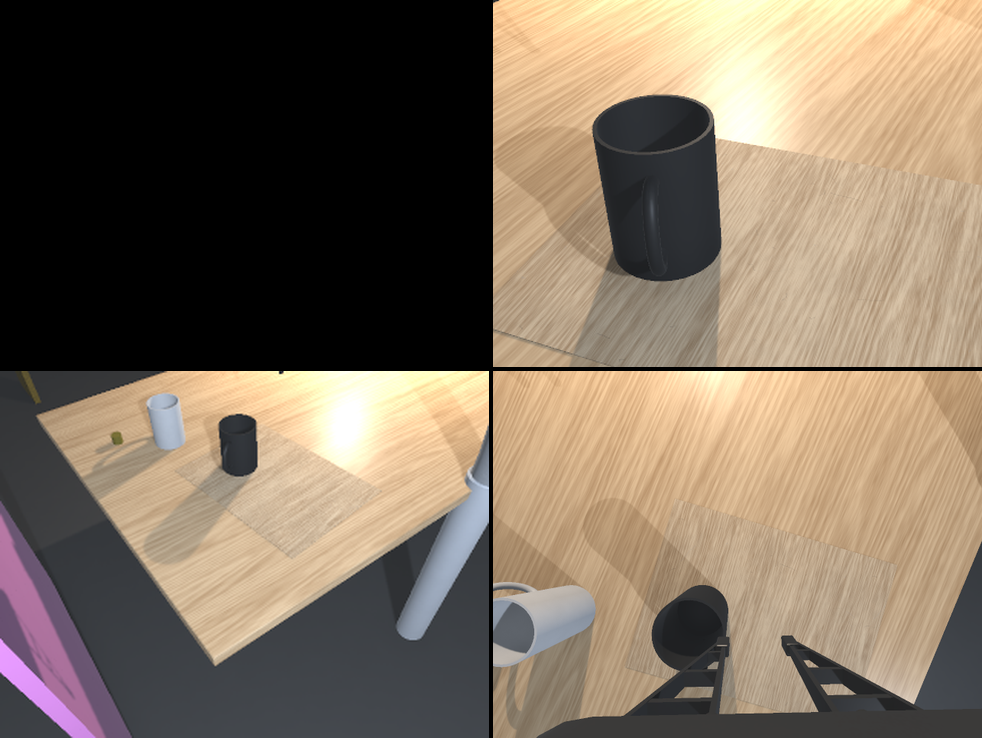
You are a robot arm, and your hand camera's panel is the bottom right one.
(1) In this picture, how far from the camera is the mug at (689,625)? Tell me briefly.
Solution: 36.4 centimeters, roughly.
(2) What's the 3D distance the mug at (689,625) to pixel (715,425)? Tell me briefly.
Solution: Close to 33.2 centimeters.
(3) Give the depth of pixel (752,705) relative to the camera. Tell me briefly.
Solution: It's 37.1 centimeters away.
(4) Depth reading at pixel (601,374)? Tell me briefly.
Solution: Approximately 36.9 centimeters.
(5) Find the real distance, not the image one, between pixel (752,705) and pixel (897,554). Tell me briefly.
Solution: Best guess: 34.8 centimeters.
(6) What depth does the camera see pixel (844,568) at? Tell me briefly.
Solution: 37.4 centimeters, roughly.
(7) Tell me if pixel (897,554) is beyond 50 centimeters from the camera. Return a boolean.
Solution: false
